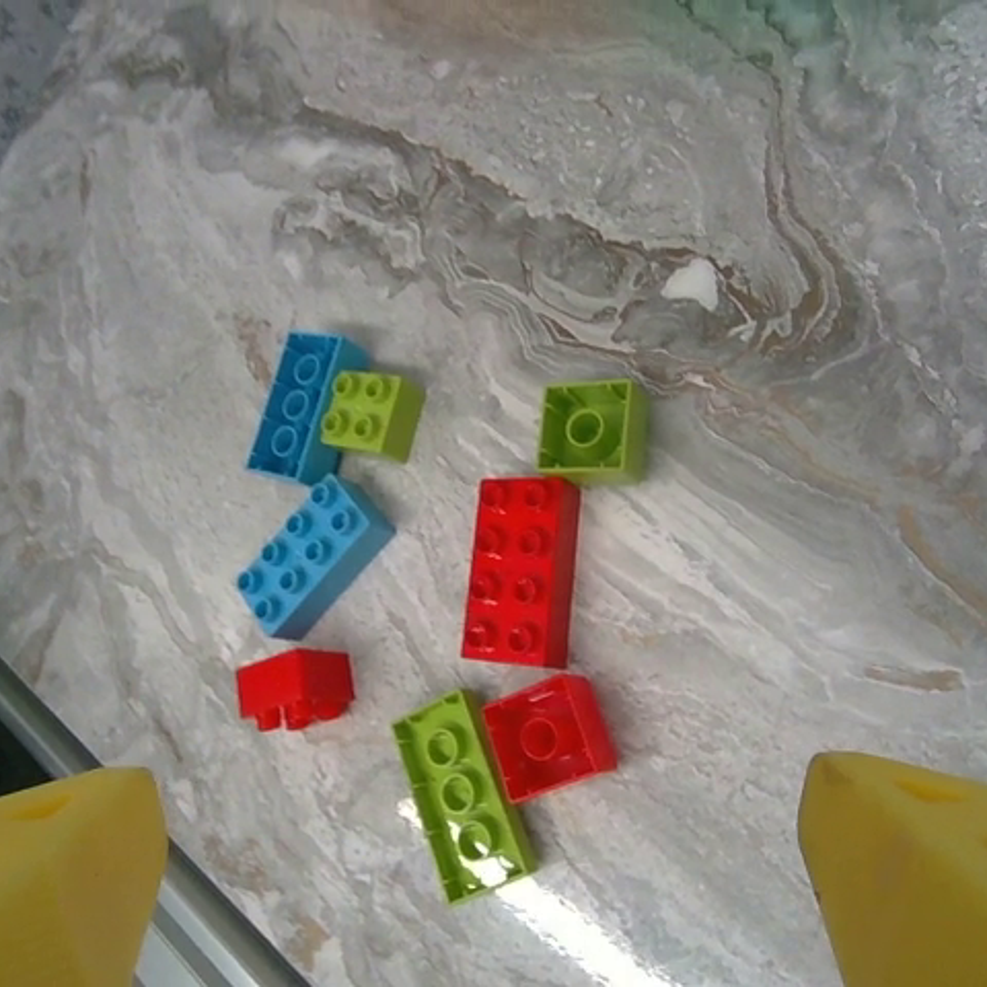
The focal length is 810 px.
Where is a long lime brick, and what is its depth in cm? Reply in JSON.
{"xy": [476, 831], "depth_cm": 26.9}
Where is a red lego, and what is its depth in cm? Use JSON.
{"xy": [547, 735], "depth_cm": 25.6}
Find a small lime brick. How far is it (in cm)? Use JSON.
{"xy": [375, 410], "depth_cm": 32.1}
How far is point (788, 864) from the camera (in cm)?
22.9
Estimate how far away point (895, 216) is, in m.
0.26
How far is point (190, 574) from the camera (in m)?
0.38
